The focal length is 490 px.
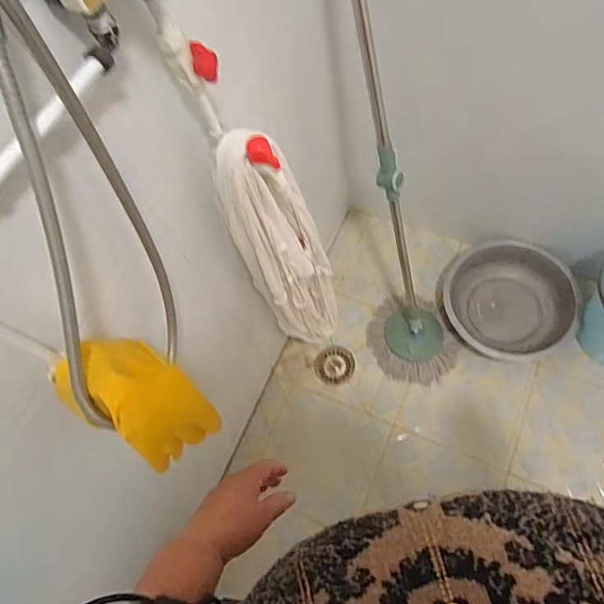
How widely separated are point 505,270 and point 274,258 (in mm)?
808

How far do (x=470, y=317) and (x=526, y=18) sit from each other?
2.488 ft

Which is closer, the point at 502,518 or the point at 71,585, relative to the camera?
the point at 502,518

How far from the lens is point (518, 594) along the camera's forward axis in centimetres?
23.3

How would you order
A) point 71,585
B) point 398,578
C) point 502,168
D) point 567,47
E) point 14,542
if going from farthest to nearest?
point 502,168, point 567,47, point 71,585, point 14,542, point 398,578

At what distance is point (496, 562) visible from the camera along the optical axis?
9.76 inches

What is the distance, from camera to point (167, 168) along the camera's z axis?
0.658 meters

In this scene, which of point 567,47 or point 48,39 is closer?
point 48,39

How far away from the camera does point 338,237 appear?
1.519 m

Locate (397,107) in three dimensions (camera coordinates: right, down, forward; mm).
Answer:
(266, -544, 1342)

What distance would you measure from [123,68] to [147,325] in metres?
0.343

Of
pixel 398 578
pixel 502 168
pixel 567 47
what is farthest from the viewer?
pixel 502 168

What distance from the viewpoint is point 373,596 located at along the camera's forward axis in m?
0.250

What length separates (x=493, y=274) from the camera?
1.363 meters

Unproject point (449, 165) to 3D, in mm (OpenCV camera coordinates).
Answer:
(433, -400, 1411)

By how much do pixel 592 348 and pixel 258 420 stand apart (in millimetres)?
897

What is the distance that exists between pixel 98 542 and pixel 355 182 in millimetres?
1118

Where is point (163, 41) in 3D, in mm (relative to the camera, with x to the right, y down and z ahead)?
(-153, -289, 534)

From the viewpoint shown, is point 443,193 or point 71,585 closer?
point 71,585

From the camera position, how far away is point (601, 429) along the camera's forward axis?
1.209m

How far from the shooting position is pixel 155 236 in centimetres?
69.8

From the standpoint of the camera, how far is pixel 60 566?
30.04 inches

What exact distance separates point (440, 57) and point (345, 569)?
1.269 metres
